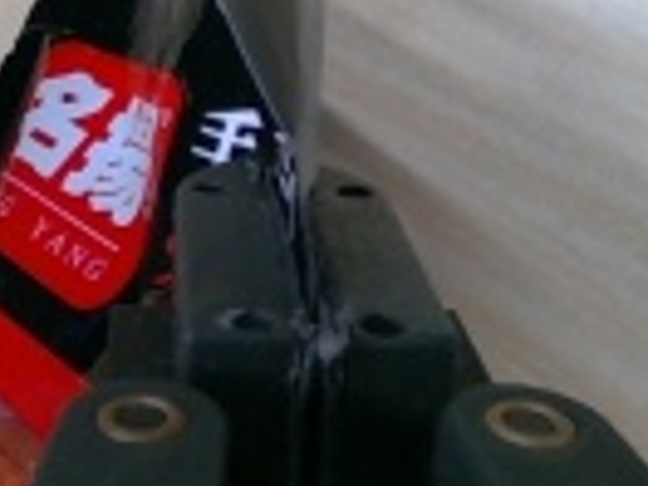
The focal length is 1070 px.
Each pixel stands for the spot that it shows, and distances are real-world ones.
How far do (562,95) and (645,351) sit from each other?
0.106 feet

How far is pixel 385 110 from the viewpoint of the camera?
14.5 cm

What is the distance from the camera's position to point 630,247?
131 millimetres

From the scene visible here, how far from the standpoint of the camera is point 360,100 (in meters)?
0.147

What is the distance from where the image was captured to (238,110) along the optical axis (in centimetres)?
10.2

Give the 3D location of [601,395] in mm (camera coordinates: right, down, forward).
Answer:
(31, 17, 129)

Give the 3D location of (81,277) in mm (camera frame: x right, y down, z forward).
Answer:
(-27, 4, 115)

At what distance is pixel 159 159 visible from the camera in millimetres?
111

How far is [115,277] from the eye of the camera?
113mm

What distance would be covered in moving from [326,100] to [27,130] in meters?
0.042

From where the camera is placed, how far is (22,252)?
4.84 inches

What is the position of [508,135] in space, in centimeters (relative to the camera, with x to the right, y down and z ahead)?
(2.3, -1.4, 13.9)

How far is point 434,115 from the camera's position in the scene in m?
0.143

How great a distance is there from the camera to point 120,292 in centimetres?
11.2
